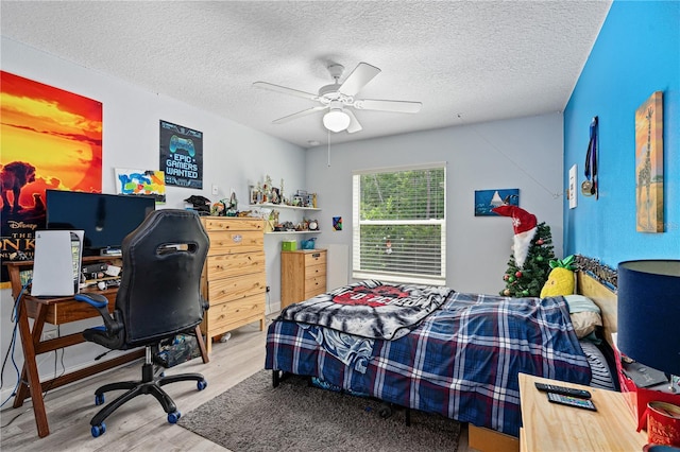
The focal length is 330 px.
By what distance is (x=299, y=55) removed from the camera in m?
2.41

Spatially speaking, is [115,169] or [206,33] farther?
[115,169]

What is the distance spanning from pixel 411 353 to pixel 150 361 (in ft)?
5.59

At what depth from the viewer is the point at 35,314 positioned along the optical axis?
2070 millimetres

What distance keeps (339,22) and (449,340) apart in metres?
2.00

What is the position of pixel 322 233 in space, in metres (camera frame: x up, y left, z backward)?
(-0.12, 0.27, -5.11)

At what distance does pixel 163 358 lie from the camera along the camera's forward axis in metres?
2.70

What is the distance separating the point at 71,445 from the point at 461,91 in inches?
148

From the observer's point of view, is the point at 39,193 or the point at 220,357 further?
the point at 220,357

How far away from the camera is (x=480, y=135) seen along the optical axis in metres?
3.96

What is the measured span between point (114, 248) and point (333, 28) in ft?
7.61

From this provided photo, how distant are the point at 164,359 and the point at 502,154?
4.02m

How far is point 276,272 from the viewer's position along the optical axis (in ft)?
15.2

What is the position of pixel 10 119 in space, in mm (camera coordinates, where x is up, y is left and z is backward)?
(722, 2232, -2230)

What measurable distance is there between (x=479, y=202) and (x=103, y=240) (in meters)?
3.80

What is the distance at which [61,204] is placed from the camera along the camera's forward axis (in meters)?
2.28

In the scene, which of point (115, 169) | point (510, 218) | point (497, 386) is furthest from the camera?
point (510, 218)

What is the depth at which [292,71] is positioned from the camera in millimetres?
2658

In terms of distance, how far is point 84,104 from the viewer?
2.62 metres

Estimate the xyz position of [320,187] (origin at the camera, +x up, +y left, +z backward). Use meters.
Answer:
(0.60, 0.31, -5.12)

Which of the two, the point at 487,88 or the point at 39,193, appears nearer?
the point at 39,193

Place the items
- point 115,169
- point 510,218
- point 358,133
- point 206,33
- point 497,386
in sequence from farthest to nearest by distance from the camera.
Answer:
point 358,133 > point 510,218 > point 115,169 > point 206,33 > point 497,386

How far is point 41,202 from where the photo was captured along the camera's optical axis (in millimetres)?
2387
